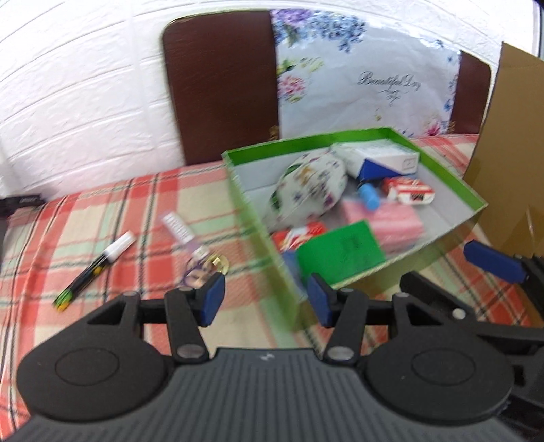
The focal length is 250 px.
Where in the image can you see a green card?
(340, 252)

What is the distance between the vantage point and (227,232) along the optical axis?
29.8 centimetres

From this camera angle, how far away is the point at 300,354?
0.061m

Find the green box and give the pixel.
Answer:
[262,217]

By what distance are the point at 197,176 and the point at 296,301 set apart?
11.24 inches

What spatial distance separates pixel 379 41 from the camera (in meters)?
0.338

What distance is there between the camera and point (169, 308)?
83 mm

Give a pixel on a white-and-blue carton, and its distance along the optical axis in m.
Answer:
(381, 159), 0.297 m

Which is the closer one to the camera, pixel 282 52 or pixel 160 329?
pixel 160 329

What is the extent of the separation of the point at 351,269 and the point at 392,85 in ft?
1.329

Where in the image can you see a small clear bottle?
[185, 234]

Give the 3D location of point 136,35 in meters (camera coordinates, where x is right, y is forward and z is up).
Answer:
(-0.188, 0.263, 0.271)

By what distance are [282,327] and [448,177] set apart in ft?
0.951

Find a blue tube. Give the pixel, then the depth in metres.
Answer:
(369, 197), 0.262 metres

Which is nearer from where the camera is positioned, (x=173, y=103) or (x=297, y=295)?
(x=297, y=295)

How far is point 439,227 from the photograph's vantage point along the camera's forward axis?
0.290 m

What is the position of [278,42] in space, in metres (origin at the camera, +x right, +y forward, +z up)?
(0.019, 0.311, 0.264)

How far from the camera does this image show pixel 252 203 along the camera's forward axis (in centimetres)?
33.2

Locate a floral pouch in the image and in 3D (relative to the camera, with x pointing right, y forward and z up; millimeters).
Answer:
(309,186), at (41, 233, 31)

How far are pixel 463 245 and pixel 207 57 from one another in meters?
0.450

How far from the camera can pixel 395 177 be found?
12.52 inches

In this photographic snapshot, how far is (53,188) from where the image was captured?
36.8cm
